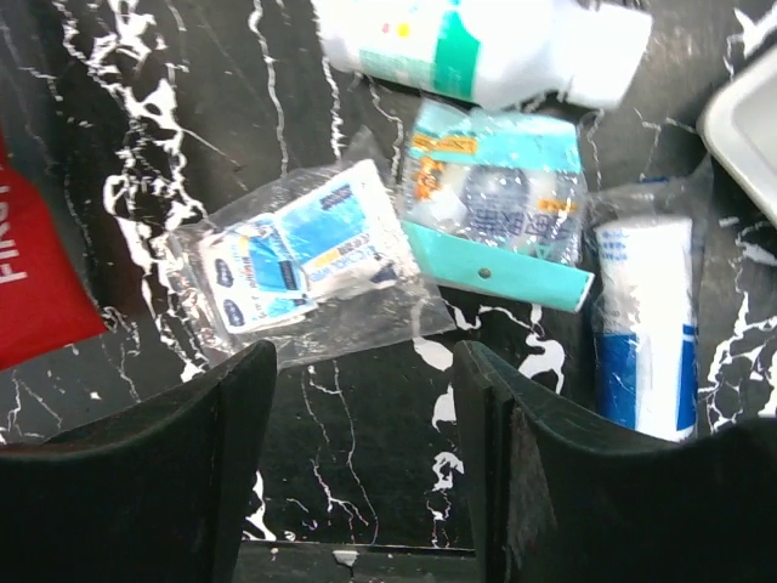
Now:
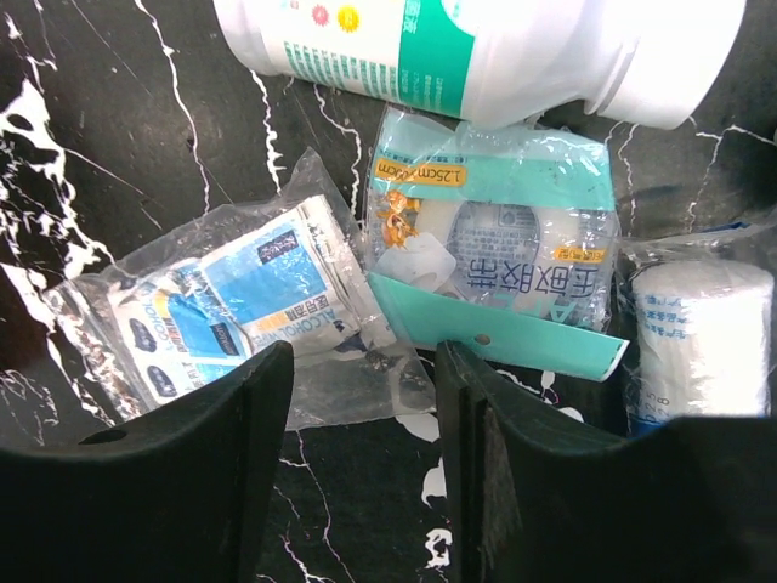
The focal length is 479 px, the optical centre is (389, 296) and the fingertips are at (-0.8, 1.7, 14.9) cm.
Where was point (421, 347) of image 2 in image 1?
[440, 283]
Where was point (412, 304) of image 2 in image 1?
[433, 244]
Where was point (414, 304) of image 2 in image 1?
[435, 244]
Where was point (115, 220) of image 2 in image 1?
[212, 183]
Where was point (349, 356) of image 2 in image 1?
[382, 285]
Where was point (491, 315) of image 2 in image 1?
[492, 253]
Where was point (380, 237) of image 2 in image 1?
[412, 195]
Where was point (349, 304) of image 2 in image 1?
[386, 241]
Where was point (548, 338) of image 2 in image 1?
[534, 273]
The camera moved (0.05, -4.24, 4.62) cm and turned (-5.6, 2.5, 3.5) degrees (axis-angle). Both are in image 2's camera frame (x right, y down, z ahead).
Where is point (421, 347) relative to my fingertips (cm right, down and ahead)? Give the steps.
Same point in image 1: (440, 283)
Lens distortion: small
With the camera's turn undone = (440, 283) rotated by (5.6, -2.5, -3.5) degrees = (417, 234)
Disparity in y = 234 − 347 = -113 px
Pixels from centre = 234 − 296 = -62 px
Depth = (focal length × move down − pixels from centre × move ahead) ÷ disparity = (479 × (-4.24) − (-62) × 4.62) ÷ (-113) = (-2030.96 − (-286.44)) ÷ (-113) = -1744.52 ÷ (-113) = 15.4 cm
Right of the camera = (x − centre x) × depth ÷ focal length = (421 − 389) × 15.4 ÷ 479 = 1.0 cm
Down from the camera = (y − centre y) × depth ÷ focal length = (347 − 296) × 15.4 ÷ 479 = 1.6 cm
Offset = (right, down, depth) − fingertips = (1.0, 1.6, 15.4) − (-0.8, 1.7, 14.9) = (1.8, -0.1, 0.5) cm
Would closing now pinch that exact spot? yes
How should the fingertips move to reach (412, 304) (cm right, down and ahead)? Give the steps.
Same point in image 1: (433, 244)
Lens distortion: small
With the camera's turn undone = (433, 244) rotated by (5.6, -2.5, -3.5) degrees = (408, 194)
Disparity in y = 194 − 304 = -110 px
Pixels from centre = 194 − 296 = -102 px
Depth = (focal length × move down − pixels from centre × move ahead) ÷ disparity = (479 × (-4.24) − (-102) × 4.62) ÷ (-110) = (-2030.96 − (-471.24)) ÷ (-110) = -1559.72 ÷ (-110) = 14.2 cm
Right of the camera = (x − centre x) × depth ÷ focal length = (412 − 389) × 14.2 ÷ 479 = 0.7 cm
Down from the camera = (y − centre y) × depth ÷ focal length = (304 − 296) × 14.2 ÷ 479 = 0.2 cm
Offset = (right, down, depth) − fingertips = (0.7, 0.2, 14.2) − (-0.8, 1.7, 14.9) = (1.5, -1.5, -0.7) cm
Would closing now pinch that exact spot? maybe
